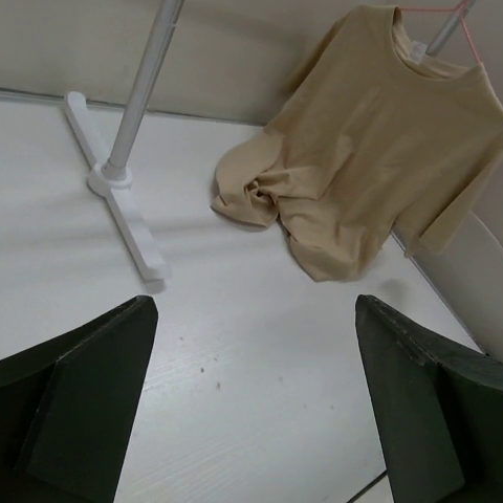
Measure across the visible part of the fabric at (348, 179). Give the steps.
Physical size ≈ 42.3 cm
Endpoints: (295, 257), (434, 58)
Size in the image = √((434 - 295)² + (257 - 58)²) = 243 px
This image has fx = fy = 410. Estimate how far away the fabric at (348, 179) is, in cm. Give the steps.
Distance = focal length · physical size / size in the image = 410 · 42.3 / 243 = 71.4 cm
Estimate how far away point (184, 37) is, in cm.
71.9
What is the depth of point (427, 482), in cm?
8.4
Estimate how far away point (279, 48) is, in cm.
84.3
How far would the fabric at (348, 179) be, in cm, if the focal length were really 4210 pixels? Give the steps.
Distance = focal length · physical size / size in the image = 4210 · 42.3 / 243 = 732.9 cm
